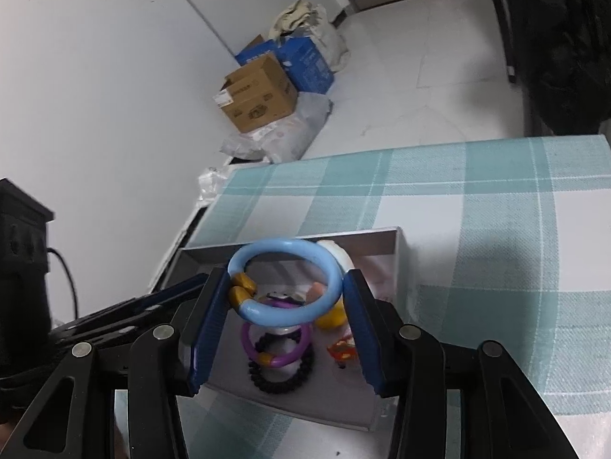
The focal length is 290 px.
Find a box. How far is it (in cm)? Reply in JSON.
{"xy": [257, 95], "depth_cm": 104.4}
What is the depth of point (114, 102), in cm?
83.9
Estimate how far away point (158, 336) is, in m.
0.07
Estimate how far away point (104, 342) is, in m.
0.10
